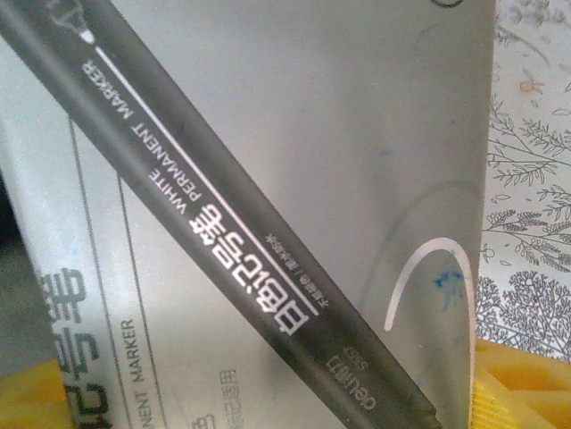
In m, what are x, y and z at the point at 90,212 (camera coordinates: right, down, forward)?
(-0.031, 0.000, 0.055)

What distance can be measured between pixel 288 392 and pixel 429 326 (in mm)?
29

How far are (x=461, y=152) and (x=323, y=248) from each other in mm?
29

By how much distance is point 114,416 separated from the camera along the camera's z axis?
2.23 inches

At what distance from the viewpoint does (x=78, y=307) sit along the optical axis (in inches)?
2.19

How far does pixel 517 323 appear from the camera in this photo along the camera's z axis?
0.709 feet

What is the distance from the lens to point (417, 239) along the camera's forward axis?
6.3 cm

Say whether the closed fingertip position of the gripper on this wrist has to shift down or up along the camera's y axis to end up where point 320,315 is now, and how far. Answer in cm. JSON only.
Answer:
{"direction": "up", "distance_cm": 1.8}

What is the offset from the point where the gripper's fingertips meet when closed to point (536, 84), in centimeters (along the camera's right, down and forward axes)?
(17.9, -13.0, 15.7)

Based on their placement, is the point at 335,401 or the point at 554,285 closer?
the point at 335,401

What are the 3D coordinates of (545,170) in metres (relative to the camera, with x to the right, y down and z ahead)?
(0.176, -0.030, 0.235)

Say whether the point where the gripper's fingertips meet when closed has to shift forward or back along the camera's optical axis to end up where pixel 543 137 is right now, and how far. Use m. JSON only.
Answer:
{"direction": "forward", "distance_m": 0.147}

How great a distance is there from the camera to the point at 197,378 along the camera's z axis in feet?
0.19

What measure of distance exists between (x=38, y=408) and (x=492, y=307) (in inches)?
9.32

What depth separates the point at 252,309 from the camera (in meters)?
0.06

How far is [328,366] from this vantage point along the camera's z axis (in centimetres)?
6.2

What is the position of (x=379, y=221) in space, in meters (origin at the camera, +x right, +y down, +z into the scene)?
(0.016, 0.001, 0.061)

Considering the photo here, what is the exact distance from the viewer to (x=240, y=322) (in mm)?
59

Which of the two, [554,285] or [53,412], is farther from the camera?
[554,285]

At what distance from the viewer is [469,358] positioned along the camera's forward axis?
67 millimetres

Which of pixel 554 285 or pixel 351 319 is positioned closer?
pixel 351 319

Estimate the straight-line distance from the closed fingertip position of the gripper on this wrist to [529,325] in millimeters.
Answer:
196

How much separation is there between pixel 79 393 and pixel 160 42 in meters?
0.06

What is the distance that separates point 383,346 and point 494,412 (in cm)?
2.9

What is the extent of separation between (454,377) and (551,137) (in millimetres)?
246
